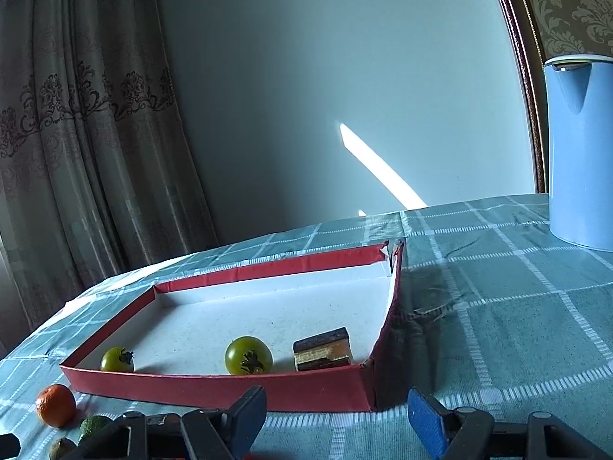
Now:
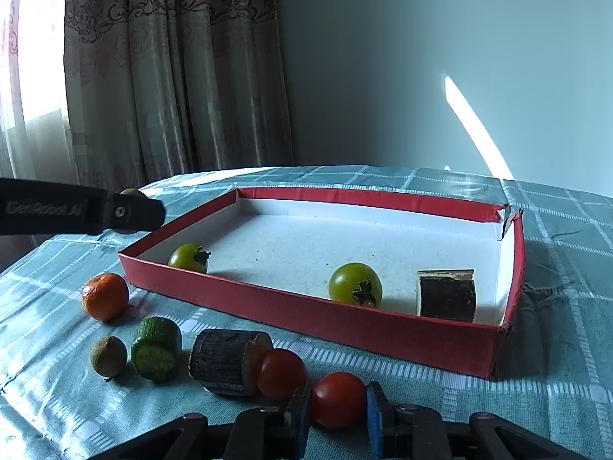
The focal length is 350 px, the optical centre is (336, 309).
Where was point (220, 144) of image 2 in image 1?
[145, 239]
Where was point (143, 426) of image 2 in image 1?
out of view
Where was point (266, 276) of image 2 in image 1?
[183, 363]
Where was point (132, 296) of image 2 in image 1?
[79, 401]
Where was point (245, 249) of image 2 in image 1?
[166, 342]
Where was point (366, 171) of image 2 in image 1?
[273, 239]
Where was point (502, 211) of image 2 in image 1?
[384, 249]
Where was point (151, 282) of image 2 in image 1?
[91, 387]
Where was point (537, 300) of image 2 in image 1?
[426, 323]
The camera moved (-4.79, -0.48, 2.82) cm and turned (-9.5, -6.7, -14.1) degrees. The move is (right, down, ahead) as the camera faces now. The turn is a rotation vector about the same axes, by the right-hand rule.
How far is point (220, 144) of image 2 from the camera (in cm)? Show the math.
Match in image 1: (145, 239)
Lens distortion: too large to triangulate
Estimated depth ≈ 100.5 cm
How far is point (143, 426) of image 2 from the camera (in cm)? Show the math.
Match in image 1: out of view, so can't triangulate
Estimated depth ≈ 16.0 cm
